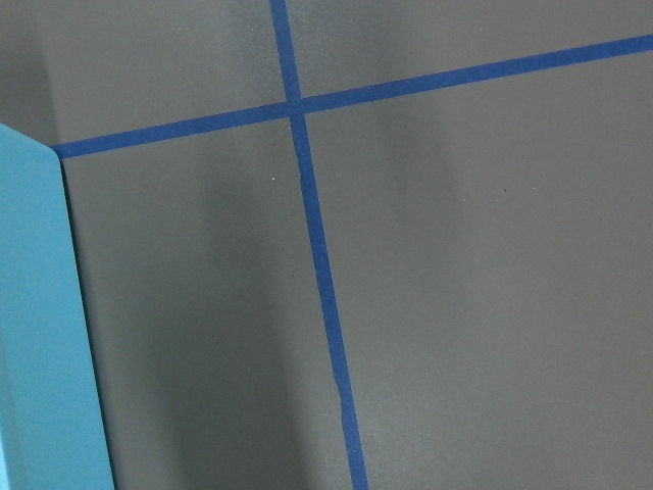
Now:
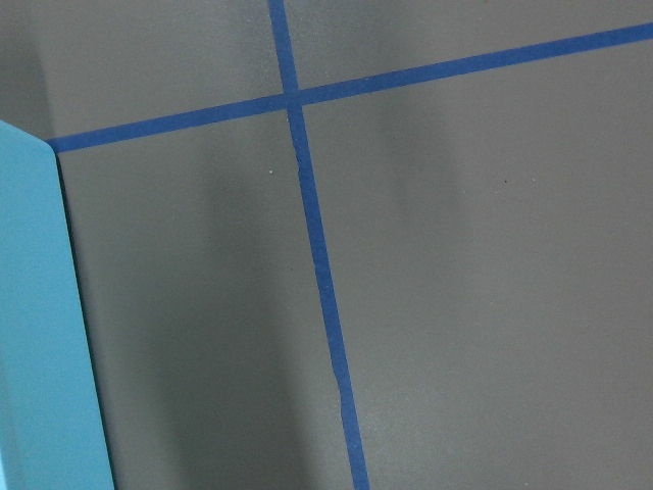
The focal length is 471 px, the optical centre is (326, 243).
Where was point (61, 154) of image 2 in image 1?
[66, 160]
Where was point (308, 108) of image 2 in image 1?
[311, 116]
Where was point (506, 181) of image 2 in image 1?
[506, 189]
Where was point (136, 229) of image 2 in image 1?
[139, 234]
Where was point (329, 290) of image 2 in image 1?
[330, 296]
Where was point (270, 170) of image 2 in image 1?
[273, 177]
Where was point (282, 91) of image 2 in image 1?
[284, 99]
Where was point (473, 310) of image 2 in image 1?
[473, 317]
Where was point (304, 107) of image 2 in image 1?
[306, 115]
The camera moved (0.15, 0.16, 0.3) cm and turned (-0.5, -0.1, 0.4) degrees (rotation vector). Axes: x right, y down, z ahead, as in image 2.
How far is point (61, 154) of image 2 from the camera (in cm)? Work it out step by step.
In image 1: (66, 160)
Lens distortion: small
With the camera's turn undone = (66, 160) rotated by (0.5, 0.1, -0.4) degrees = (66, 158)
Parallax in x = 66 - 61 = 5 px, too small to triangulate
Estimated depth ~ 31.4 cm
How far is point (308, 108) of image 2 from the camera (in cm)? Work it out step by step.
In image 1: (311, 116)
Lens distortion: small
With the camera's turn undone = (311, 116) rotated by (0.5, 0.1, -0.4) degrees = (311, 112)
Parallax in y = 112 - 108 = 4 px, too small to triangulate
Estimated depth ~ 30.8 cm
